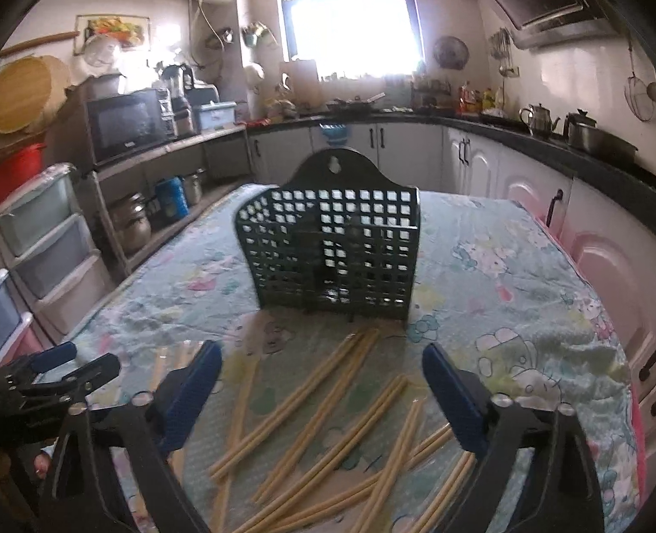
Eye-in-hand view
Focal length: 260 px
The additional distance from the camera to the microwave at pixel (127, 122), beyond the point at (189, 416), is 60.3 cm.
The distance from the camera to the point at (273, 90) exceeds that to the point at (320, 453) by 164.8 cm.
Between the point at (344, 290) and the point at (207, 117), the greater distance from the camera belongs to the point at (207, 117).
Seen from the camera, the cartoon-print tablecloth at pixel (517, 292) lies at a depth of 27.8 cm.
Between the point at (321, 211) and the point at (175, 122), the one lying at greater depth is the point at (175, 122).
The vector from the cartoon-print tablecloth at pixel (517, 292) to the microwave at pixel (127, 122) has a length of 124.7 cm.
